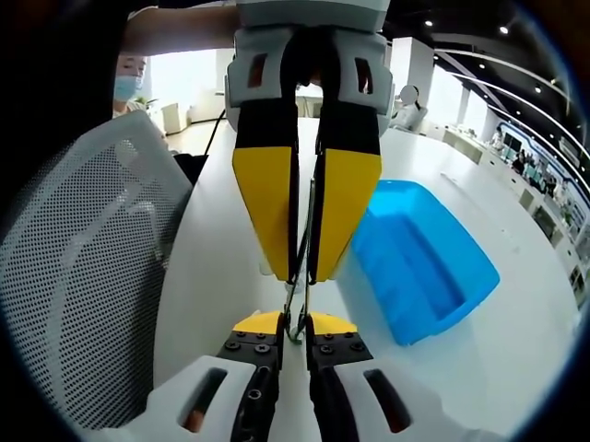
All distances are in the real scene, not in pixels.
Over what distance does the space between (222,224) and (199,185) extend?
110 millimetres

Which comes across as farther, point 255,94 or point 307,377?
point 307,377

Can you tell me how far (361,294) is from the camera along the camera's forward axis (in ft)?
0.517

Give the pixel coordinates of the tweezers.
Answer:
(302, 268)

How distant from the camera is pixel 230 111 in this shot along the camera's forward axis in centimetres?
6.6

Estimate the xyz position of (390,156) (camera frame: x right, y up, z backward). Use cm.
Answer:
(23.7, 17.6, -43.7)

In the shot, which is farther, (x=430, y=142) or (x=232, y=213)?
(x=430, y=142)

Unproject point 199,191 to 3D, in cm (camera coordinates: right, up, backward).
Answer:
(-14.6, 4.8, -26.1)

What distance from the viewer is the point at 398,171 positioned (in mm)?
366

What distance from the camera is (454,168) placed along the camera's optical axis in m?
0.471

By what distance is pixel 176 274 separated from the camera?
15.6 cm

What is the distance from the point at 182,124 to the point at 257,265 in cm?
436.6

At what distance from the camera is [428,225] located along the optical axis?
8.03 inches

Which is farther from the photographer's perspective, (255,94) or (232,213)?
(232,213)

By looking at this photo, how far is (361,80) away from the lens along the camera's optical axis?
64 mm

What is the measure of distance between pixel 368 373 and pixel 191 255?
0.183m

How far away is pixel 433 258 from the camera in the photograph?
186 mm

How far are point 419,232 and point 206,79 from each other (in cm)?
457.2
